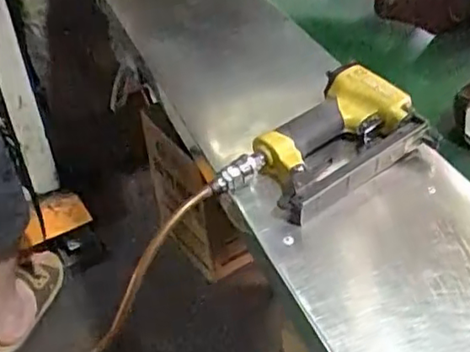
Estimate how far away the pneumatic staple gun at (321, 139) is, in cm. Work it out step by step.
Opposite edges: (229, 191), (398, 88)
Real size ≈ 20.0 cm
Size in the image = √((398 - 229)² + (191 - 88)²) = 198 px
Focal length ≈ 600 px
Depth = focal length · real size / size in the image = 600 · 20.0 / 198 = 60.6 cm
